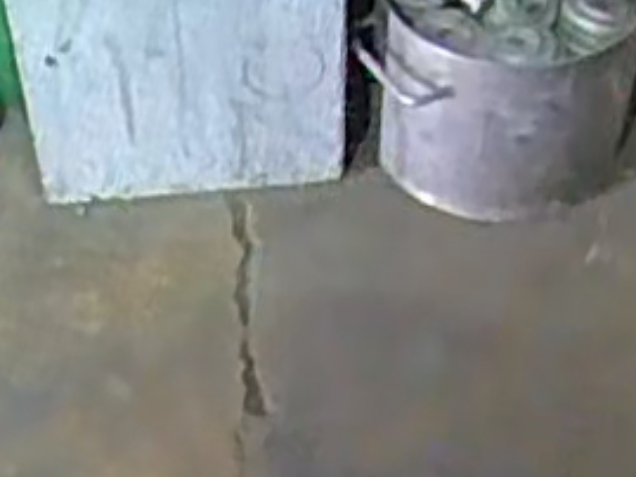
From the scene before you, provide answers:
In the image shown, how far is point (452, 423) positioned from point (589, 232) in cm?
24.3

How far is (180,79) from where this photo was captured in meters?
1.344

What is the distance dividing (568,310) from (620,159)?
15.8 cm

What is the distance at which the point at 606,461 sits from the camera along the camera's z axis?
1.264m

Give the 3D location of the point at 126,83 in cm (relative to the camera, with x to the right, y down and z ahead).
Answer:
(-18.0, -14.6, 134.8)

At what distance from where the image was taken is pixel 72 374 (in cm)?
131.2

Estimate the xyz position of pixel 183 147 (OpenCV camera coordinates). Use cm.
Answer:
(-13.3, -9.0, 142.0)

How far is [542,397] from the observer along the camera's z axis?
4.313 ft

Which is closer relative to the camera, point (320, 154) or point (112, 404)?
point (112, 404)

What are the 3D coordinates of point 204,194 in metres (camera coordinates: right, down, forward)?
(-0.115, -0.044, 1.464)

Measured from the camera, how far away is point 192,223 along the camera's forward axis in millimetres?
1436

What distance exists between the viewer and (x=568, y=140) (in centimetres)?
136.3

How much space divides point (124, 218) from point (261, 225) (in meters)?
0.137

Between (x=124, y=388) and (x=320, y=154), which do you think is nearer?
(x=124, y=388)

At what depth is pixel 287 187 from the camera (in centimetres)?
145.2

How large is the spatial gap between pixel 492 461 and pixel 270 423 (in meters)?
0.196

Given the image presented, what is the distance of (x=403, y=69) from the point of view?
4.385 feet

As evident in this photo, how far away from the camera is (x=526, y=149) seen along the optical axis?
1.358m

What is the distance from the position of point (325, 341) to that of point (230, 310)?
0.311ft

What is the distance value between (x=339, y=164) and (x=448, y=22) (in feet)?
0.639
